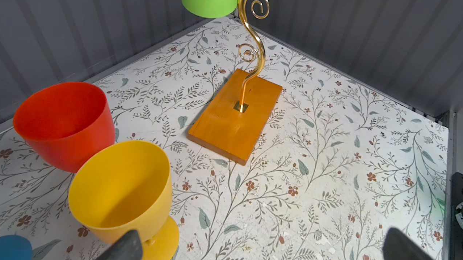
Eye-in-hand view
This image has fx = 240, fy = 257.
[request] Taking the gripper as zero, is the yellow plastic goblet's sideways error toward the camera's right or left?
[reply] Left.
[request] To get rid of the yellow plastic goblet with a single half-width crop, which side should I cut away, left or right?
[reply] Left.
